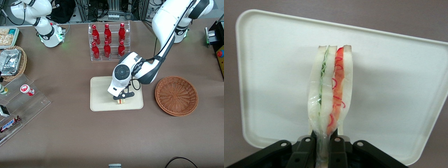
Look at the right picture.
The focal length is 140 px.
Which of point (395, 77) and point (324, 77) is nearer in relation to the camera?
point (324, 77)

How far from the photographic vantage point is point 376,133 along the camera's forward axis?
0.286 meters

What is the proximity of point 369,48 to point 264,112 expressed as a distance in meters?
0.240

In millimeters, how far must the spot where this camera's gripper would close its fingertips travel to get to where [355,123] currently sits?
128

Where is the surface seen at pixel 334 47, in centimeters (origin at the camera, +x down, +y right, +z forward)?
(-4.9, -0.3, 17.2)

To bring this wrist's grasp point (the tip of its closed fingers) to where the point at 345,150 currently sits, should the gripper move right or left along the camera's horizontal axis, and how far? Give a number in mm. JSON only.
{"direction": "right", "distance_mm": 18}

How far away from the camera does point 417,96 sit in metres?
0.259

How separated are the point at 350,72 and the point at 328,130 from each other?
0.065 meters

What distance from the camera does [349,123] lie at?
28.0cm

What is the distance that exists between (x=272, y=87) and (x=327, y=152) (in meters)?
0.185

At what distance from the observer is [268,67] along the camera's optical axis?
245 millimetres

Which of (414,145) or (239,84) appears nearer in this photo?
(239,84)

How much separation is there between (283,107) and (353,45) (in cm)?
18.0

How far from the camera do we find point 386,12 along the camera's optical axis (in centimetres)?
21.6

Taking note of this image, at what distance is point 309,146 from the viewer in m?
0.108

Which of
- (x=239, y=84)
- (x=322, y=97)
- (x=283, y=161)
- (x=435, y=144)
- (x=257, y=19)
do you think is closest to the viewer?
(x=283, y=161)

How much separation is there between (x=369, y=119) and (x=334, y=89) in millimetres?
163

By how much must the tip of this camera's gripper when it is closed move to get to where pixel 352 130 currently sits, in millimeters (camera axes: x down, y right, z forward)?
(41, 46, 121)

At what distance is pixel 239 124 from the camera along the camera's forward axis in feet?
0.934

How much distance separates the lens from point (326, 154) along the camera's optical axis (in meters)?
0.123

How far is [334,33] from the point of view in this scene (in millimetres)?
226

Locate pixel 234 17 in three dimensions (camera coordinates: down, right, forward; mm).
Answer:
(-112, -168, 222)

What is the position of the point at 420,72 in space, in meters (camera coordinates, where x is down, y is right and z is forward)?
(-0.025, 0.152, 0.245)

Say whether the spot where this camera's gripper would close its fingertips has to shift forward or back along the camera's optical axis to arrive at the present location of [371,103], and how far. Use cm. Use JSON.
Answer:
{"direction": "forward", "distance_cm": 10.1}

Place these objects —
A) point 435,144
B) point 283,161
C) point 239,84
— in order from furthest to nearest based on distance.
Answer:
point 435,144 > point 239,84 > point 283,161

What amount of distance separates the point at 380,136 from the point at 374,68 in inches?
5.88
